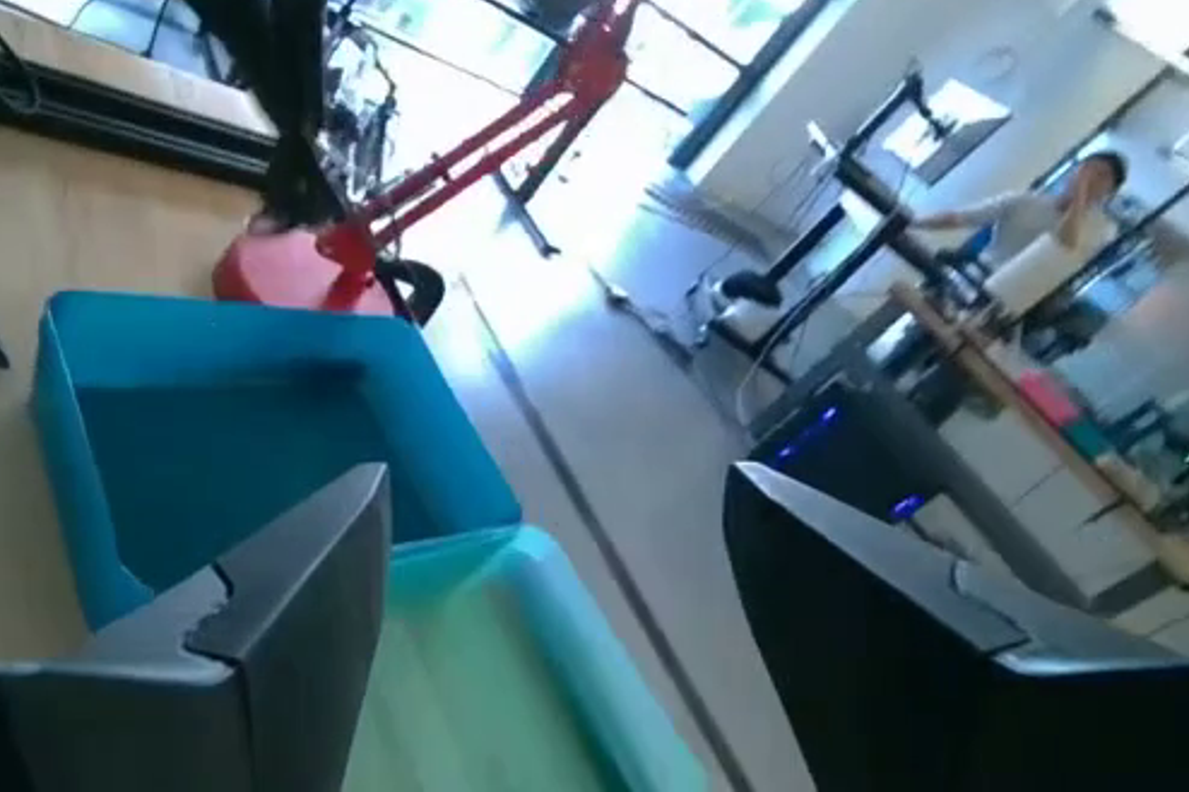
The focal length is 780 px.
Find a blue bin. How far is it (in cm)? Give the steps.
Position in the image: (210, 403)
Endpoints: (49, 468), (439, 371)
Apparent span = √((439 - 49)² + (468 - 371)²) = 402 px
Actual span ≈ 26.0 cm
Distance from the camera = focal length · actual span / apparent span = 780 · 26.0 / 402 = 50.4 cm
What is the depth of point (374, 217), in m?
0.597
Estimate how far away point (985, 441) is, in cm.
286.3
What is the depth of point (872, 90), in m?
4.316
